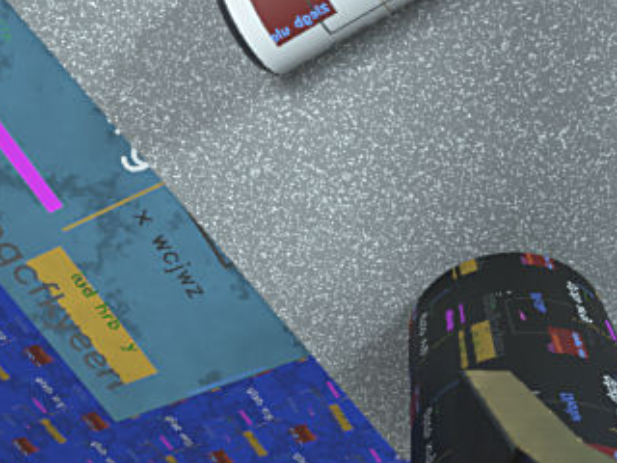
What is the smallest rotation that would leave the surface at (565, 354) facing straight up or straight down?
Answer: 89 deg
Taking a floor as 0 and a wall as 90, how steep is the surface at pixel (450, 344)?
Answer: 89 deg
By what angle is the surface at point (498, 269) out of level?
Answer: 89 deg
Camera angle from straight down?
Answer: 31 deg
